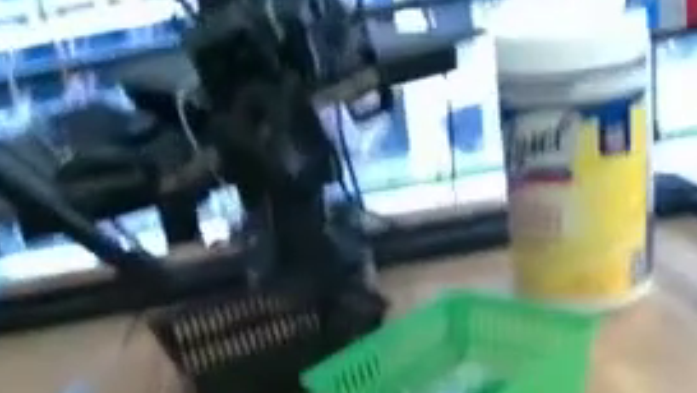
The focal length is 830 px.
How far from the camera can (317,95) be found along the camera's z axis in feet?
1.95

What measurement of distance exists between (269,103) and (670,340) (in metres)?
0.32

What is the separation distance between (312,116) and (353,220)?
19.8 cm

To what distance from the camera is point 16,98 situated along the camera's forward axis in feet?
11.20

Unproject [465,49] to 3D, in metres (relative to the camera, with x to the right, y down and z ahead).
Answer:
(0.170, -0.215, 1.292)

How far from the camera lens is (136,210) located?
105.3 cm

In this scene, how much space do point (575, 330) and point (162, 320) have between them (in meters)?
0.30

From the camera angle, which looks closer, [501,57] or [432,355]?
[432,355]

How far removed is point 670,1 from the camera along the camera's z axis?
2314 millimetres

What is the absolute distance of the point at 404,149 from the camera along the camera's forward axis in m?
3.43

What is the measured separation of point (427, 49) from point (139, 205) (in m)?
0.48

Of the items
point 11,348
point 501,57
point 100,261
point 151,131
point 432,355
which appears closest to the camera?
point 432,355

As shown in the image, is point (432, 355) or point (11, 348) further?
point (11, 348)

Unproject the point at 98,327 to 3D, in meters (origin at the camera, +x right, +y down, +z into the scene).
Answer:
(-0.234, 0.122, 0.751)

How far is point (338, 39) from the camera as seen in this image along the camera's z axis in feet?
2.01

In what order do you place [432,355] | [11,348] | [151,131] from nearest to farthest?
[432,355]
[11,348]
[151,131]

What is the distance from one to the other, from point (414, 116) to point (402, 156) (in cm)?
16.9

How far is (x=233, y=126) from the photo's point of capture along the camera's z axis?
1.901 ft

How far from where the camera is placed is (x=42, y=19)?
336.9 cm

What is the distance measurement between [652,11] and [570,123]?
74.71 inches

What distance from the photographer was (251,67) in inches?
23.29

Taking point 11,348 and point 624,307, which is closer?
point 624,307

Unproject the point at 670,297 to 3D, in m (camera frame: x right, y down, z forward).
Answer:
(0.241, 0.078, 0.646)
